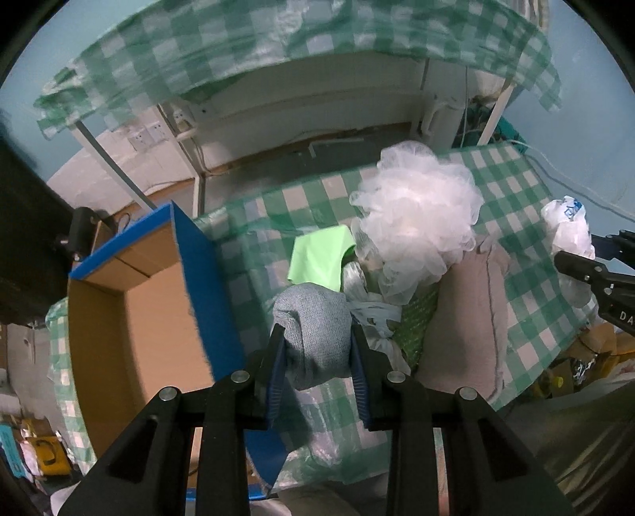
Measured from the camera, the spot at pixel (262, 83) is 0.578 meters away.
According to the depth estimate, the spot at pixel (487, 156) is 0.359 meters from the camera.
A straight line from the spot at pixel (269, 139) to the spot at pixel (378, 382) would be 0.920 meters long.
